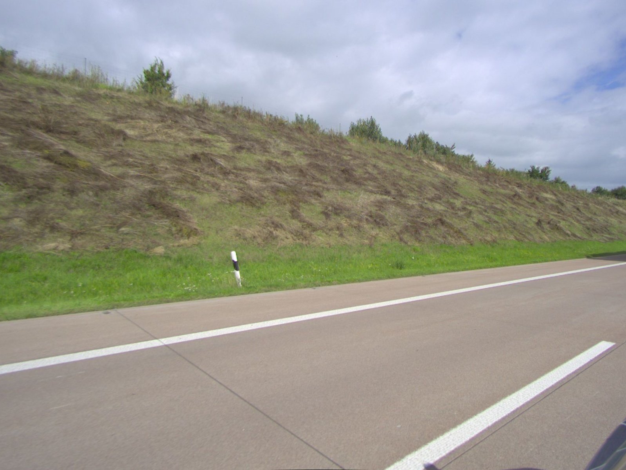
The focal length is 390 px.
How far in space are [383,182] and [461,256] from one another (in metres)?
9.38

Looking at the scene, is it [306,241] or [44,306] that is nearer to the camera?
[44,306]

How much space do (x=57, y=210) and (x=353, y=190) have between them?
53.7 ft

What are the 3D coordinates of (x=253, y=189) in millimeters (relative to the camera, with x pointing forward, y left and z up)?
(19302, 2919, 2161)

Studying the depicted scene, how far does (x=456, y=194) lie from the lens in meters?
34.2

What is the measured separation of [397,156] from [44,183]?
3062 centimetres

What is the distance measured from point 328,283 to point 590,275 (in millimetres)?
9664

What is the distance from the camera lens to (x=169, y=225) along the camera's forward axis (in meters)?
14.3

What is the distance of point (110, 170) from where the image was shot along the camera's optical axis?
51.6 ft

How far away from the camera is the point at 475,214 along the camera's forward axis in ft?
101

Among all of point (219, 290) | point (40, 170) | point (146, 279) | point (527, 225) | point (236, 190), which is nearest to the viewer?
point (219, 290)

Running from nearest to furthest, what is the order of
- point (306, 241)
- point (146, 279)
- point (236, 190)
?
point (146, 279) → point (306, 241) → point (236, 190)

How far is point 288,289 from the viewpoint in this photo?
32.9ft

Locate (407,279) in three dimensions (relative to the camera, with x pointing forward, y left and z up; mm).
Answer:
(12106, -2965, -1353)

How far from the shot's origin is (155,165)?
17.4 m

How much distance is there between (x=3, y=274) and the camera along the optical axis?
982 centimetres

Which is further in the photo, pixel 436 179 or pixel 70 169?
pixel 436 179

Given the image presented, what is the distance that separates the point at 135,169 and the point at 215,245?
5332 millimetres

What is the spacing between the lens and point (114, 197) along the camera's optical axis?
1441 cm

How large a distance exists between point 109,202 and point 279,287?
7.92 meters

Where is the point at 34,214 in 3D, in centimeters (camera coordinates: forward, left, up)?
(1212, 856, 62)

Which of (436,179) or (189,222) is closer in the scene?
(189,222)

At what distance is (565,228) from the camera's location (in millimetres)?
39654
